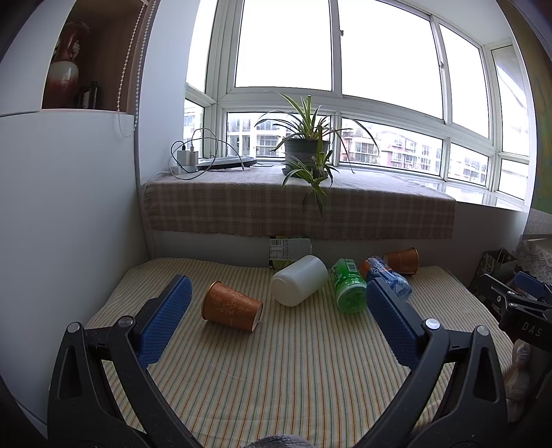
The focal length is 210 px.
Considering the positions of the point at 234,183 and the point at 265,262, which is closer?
the point at 234,183

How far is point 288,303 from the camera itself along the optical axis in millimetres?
369

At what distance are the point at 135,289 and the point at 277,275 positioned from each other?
0.312 m

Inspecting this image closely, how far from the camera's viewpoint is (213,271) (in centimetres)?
48.2

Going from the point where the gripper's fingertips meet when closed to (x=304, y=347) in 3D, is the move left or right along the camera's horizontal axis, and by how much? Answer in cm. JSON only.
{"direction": "right", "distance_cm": 4.5}

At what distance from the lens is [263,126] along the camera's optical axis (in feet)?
4.054

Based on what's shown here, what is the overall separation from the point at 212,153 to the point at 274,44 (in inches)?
32.62

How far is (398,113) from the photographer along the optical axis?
1.148m

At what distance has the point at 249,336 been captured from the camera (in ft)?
0.993

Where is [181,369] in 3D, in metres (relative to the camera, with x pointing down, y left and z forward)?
(0.210, 0.131, 0.222)

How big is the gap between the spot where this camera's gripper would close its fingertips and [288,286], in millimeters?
240

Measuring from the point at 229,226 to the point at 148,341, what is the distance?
48.1 cm

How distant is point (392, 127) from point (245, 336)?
4.946ft

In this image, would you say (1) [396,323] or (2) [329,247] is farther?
(2) [329,247]

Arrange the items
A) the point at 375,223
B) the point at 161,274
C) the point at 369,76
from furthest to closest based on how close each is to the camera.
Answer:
the point at 369,76 → the point at 375,223 → the point at 161,274

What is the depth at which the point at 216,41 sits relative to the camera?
943 mm

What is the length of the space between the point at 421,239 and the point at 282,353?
528 mm

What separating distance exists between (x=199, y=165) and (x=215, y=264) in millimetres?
433

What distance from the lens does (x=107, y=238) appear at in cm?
38.9

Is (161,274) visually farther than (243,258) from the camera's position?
No

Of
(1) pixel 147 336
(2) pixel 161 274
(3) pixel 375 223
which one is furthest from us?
(3) pixel 375 223

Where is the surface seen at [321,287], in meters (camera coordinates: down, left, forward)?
(0.148, -0.099, 0.438)

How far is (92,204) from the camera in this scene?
33.6 centimetres

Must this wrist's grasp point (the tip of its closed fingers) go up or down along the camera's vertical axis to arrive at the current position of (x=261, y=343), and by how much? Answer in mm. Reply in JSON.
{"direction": "down", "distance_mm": 158}

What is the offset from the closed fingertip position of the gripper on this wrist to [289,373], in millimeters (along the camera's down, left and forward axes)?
(178, -20, 108)

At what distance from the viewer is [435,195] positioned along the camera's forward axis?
1.679 feet

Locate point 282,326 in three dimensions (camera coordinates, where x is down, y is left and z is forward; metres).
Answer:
(0.181, -0.012, 0.328)
